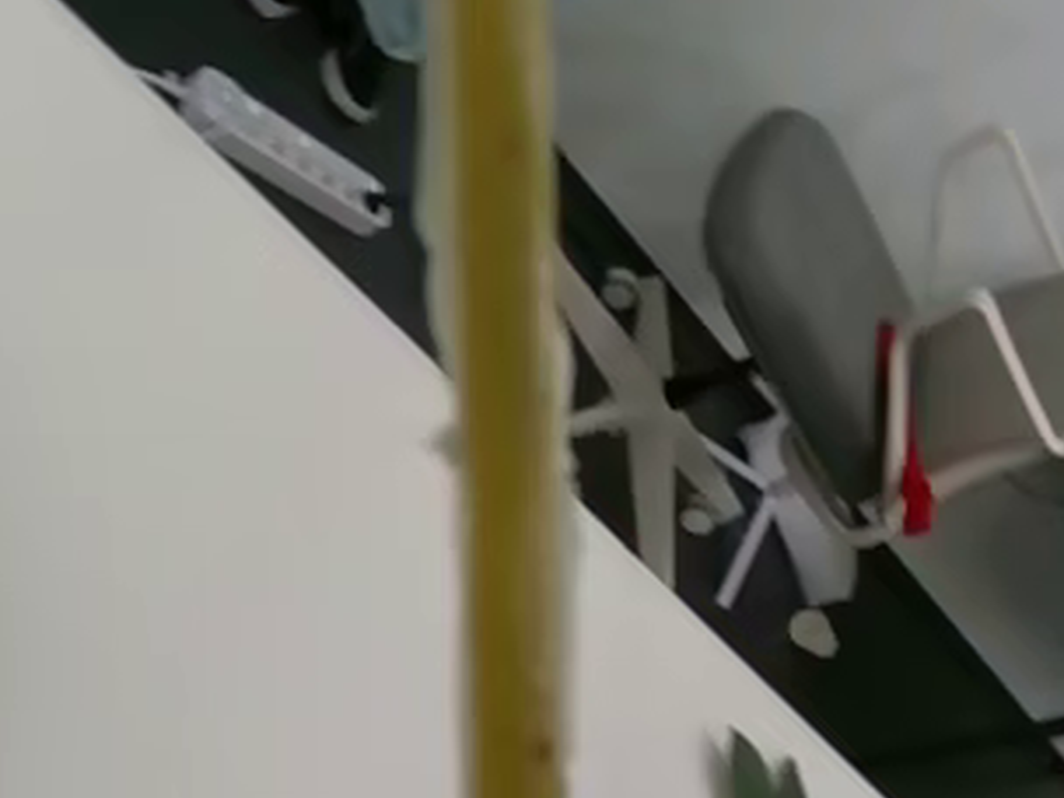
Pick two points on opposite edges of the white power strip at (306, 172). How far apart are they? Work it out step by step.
Real size ≈ 34.7 cm
Edges: (163, 74), (388, 229)
Size in pixels = √((388 - 163)² + (229 - 74)²) = 273 px
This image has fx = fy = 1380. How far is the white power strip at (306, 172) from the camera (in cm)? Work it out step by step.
Depth = focal length · real size / size in pixels = 1380 · 34.7 / 273 = 175.4 cm
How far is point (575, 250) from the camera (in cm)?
225.3
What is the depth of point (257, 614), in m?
0.401
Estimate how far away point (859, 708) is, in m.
2.681
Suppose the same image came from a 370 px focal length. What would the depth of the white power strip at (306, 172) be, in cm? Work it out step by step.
Depth = focal length · real size / size in pixels = 370 · 34.7 / 273 = 47.0 cm
